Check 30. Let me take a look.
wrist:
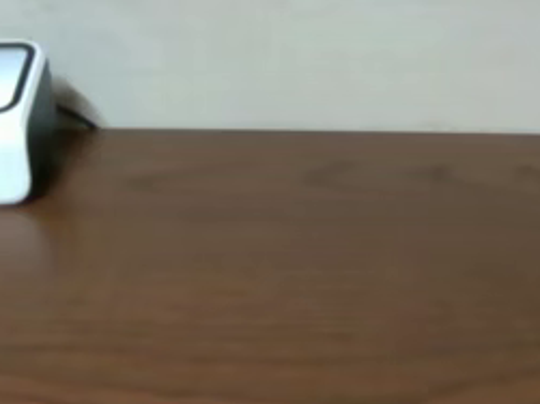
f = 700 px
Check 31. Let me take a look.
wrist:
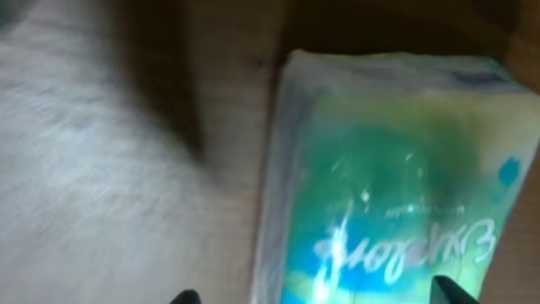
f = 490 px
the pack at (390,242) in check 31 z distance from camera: 3.6 in.
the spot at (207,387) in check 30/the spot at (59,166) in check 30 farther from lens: The spot at (59,166) in check 30.
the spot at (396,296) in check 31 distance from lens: 3.8 in.
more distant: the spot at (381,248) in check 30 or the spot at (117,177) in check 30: The spot at (117,177) in check 30.
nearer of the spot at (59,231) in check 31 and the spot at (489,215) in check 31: The spot at (489,215) in check 31.
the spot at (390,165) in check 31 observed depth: 3.4 in.
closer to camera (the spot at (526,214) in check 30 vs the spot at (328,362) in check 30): The spot at (328,362) in check 30.
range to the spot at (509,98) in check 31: 3.4 in.
